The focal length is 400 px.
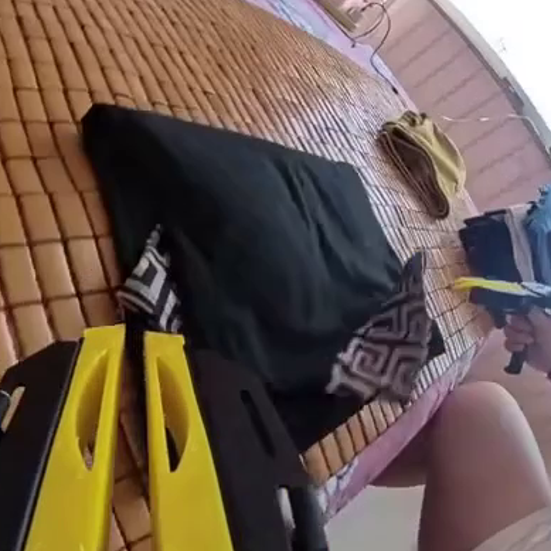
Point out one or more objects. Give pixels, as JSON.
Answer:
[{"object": "black long sleeve", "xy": [252, 217]}]

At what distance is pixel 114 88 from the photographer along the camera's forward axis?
1.132 feet

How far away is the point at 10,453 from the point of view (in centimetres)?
6.1

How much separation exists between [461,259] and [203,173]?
2.567ft

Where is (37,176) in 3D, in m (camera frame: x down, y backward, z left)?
(-0.076, -0.244, 0.162)

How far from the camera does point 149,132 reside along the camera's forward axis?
305 millimetres

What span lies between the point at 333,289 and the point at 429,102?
1838 mm

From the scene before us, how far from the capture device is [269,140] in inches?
20.17

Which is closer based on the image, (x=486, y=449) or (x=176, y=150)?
(x=176, y=150)

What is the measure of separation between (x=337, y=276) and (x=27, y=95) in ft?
1.148

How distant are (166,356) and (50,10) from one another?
1.475 feet

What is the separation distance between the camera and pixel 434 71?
1.855 meters

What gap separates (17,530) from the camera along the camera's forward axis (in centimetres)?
4.8

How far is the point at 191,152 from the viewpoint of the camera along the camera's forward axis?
1.094ft

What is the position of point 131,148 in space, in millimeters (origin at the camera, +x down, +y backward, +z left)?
(-105, -297, 109)

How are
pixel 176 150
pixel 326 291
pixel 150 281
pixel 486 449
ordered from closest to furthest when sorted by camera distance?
pixel 150 281 → pixel 176 150 → pixel 326 291 → pixel 486 449

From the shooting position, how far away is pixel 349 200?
21.64 inches

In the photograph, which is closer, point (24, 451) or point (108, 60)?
point (24, 451)
